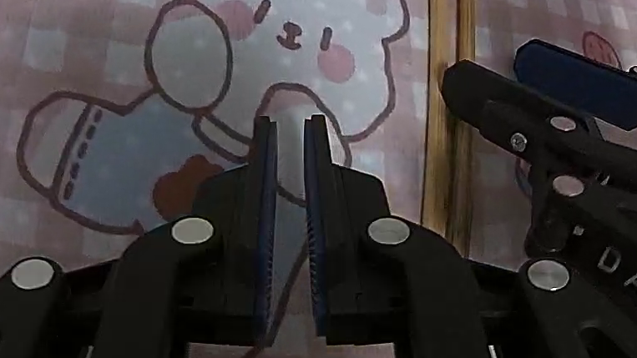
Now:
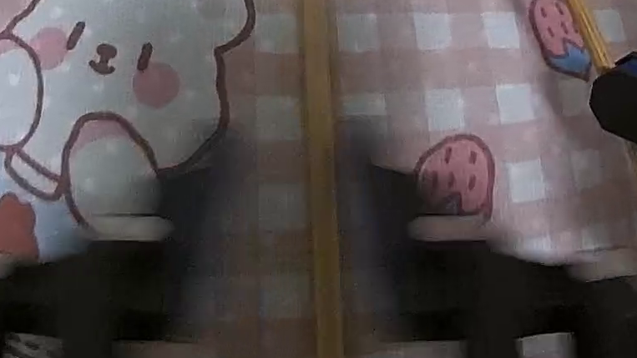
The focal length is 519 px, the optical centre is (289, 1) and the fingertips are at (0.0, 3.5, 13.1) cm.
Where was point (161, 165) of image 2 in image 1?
[344, 133]
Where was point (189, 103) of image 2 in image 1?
[362, 82]
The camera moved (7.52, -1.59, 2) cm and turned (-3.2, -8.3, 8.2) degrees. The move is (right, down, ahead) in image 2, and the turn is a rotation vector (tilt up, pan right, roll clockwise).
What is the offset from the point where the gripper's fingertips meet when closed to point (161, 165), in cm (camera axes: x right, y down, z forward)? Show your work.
In image 1: (344, 133)
Lens distortion: small
Corrected for the turn = (344, 133) rotated by (3.2, 8.3, -8.2) degrees = (437, 91)
Parallax in x = 437 - 161 = 276 px
Pixels from centre = 437 - 289 = 148 px
Depth = (focal length * move right - pixels from centre * move ahead) / parallax = (519 * 7.52 - 148 * 2) / 276 = (3902.88 - 296) / 276 = 3606.88 / 276 = 13.1 cm
Right of the camera: about -3.4 cm
Down from the camera: about 4.4 cm
Offset = (right, down, depth) - fingertips = (-3.4, 4.4, 13.1) - (0.0, 3.5, 13.1) = (-3.4, 0.9, 0.0) cm
Between the fingers? maybe
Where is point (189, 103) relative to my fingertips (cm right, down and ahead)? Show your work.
In image 1: (362, 82)
Lens distortion: small
Corrected for the turn = (362, 82) rotated by (3.2, 8.3, -8.2) degrees = (449, 38)
Parallax in x = 449 - 189 = 260 px
Pixels from centre = 449 - 289 = 160 px
Depth = (focal length * move right - pixels from centre * move ahead) / parallax = (519 * 7.52 - 160 * 2) / 260 = (3902.88 - 320) / 260 = 3582.88 / 260 = 13.8 cm
Right of the camera: about -2.8 cm
Down from the camera: about 2.8 cm
Offset = (right, down, depth) - fingertips = (-2.8, 2.8, 13.8) - (0.0, 3.5, 13.1) = (-2.8, -0.7, 0.7) cm
Between the fingers? maybe
